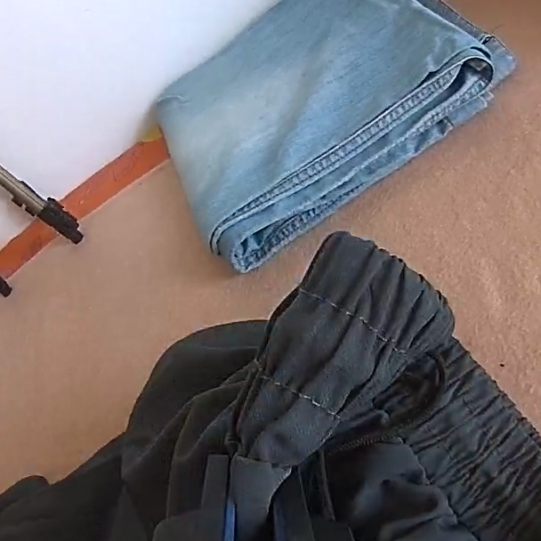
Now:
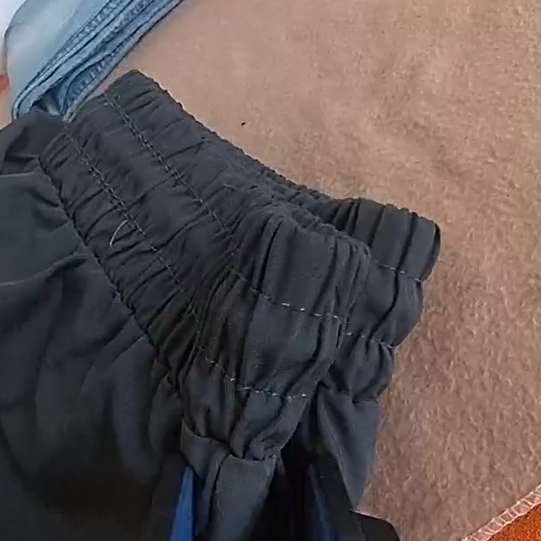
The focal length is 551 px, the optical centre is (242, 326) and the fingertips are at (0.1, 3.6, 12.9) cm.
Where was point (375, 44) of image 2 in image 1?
out of view
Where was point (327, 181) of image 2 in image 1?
out of view
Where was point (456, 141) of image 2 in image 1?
out of view
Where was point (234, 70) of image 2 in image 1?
[485, 296]
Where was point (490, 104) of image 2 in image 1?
out of view
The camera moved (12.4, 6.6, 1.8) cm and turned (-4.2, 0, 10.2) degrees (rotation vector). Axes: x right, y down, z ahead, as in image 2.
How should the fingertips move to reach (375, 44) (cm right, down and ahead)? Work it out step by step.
Same point in image 1: out of view, so can't triangulate
Depth ≈ 19.7 cm
Right of the camera ≈ 5.4 cm
Down from the camera ≈ -11.4 cm
From the fingertips = (right, down, depth) - fingertips = (5.4, -11.4, 19.7) - (0.1, 3.6, 12.9) = (5.3, -15.0, 6.8) cm
Would closing now pinch that exact spot? no
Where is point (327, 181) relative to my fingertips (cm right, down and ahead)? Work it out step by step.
Same point in image 1: out of view, so can't triangulate
Depth ≈ 18.5 cm
Right of the camera = (x - centre x) × depth / focal length = (327 - 242) × 18.5 / 551 = 2.9 cm
Down from the camera = (y - centre y) × depth / focal length = (181 - 326) × 18.5 / 551 = -4.9 cm
From the fingertips = (right, down, depth) - fingertips = (2.9, -4.9, 18.5) - (0.1, 3.6, 12.9) = (2.8, -8.5, 5.6) cm
Would closing now pinch that exact spot? no
